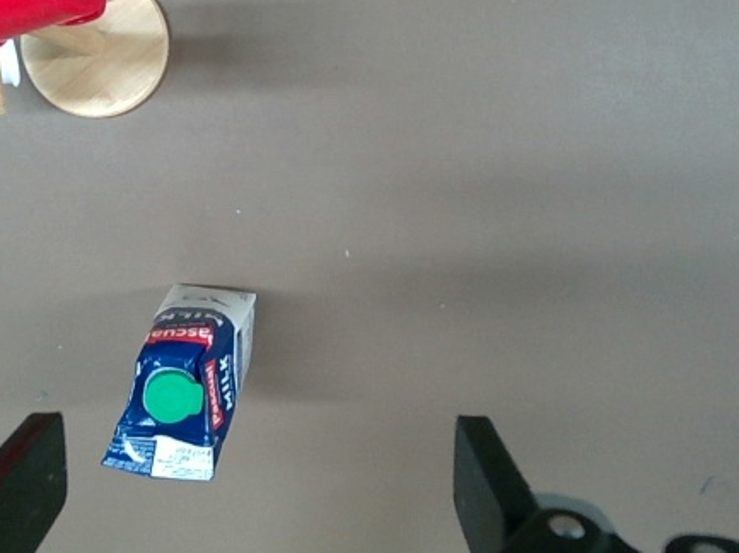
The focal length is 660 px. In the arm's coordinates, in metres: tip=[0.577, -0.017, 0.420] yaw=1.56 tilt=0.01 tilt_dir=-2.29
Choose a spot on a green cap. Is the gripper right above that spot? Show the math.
Green cap: at (173, 395)
Spot straight below the gripper: (296, 236)
Error right in the picture ≈ -0.073 m
Error up in the picture ≈ -0.073 m
Picture right, in the arm's axes = (cos(yaw), sin(yaw)) = (cos(1.56), sin(1.56)) = (0.011, 1.000)
Picture up, in the arm's axes = (-sin(yaw), cos(yaw)) = (-1.000, 0.011)
Move = error right * picture right + error up * picture up = -0.073 * (0.011, 1.000) + (-0.073) * (-1.000, 0.011) = (0.072, -0.074) m
Goal = tip + move = (0.577, -0.017) + (0.072, -0.074) = (0.649, -0.091) m
Distance to move = sqrt(0.072^2 + (-0.074)^2) = 0.103 m
Lined up (within 0.02 m)? 0.103 >= 0.02, so no
